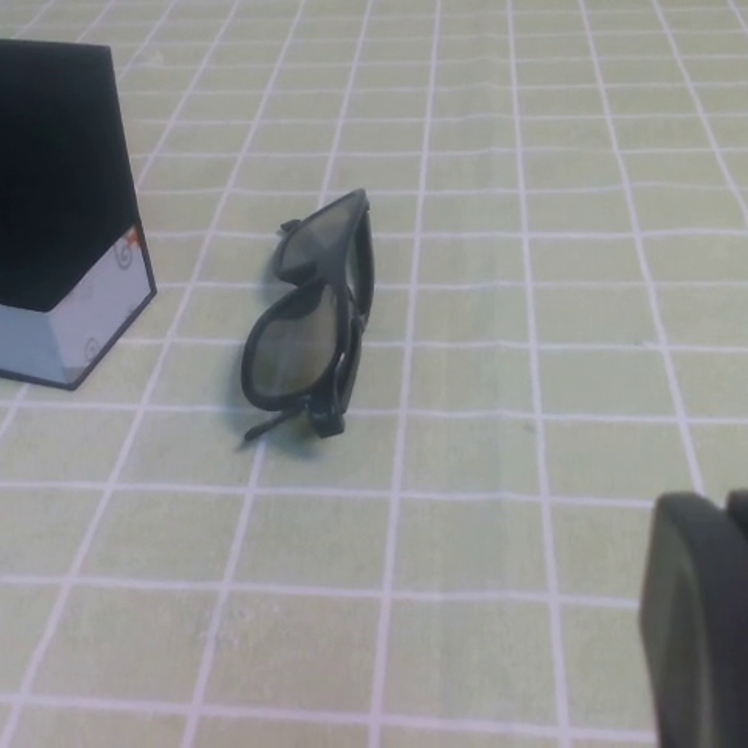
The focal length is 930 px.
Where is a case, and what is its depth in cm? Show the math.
Pixel: (0, 203)
Opposite edges: (12, 41), (12, 377)
Size in the image = 377 - 41 = 336 px
Real size ≈ 12.5 cm
Depth = focal length * real size / size in the image = 930 * 12.5 / 336 = 34.6 cm
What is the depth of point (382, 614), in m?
0.279
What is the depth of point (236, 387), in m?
0.359
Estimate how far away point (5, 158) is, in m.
0.370
